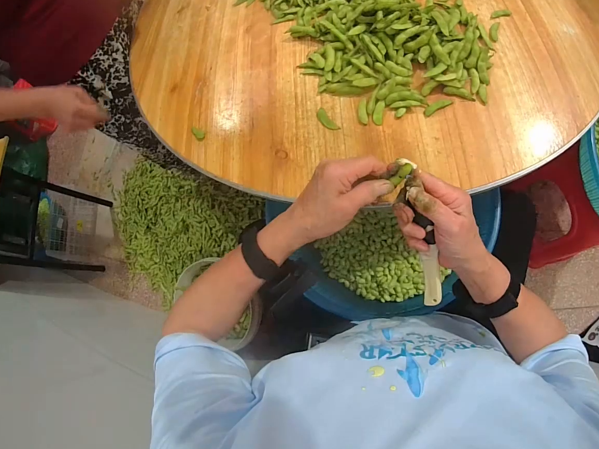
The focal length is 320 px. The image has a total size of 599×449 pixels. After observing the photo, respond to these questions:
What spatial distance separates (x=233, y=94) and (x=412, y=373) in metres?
0.461

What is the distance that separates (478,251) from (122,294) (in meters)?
1.618

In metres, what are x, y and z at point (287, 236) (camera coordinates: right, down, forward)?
(-0.013, 0.013, 0.337)

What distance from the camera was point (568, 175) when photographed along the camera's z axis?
0.545m

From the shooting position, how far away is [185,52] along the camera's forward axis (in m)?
0.530

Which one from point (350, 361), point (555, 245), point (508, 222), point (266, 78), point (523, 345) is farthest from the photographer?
point (555, 245)

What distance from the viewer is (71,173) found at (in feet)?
5.730

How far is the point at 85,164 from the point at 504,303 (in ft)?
7.268

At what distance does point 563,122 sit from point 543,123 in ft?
0.123

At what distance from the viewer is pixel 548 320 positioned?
0.935 feet

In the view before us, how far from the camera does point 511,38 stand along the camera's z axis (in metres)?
0.358

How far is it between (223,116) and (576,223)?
0.847 meters

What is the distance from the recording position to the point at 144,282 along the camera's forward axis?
4.532 feet

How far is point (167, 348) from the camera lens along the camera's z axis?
309mm

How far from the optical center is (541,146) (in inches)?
13.12

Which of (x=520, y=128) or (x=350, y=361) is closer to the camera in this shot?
(x=350, y=361)

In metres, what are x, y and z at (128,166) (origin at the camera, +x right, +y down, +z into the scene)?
(-0.937, -0.288, 1.529)

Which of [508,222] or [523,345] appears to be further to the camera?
[508,222]

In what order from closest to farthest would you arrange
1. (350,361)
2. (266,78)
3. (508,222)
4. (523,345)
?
(350,361)
(523,345)
(266,78)
(508,222)

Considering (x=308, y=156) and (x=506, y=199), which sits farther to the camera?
(x=506, y=199)

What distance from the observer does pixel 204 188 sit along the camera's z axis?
1.248m

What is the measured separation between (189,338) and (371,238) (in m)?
0.392

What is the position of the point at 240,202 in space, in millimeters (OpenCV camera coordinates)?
(-217, -79, 1159)
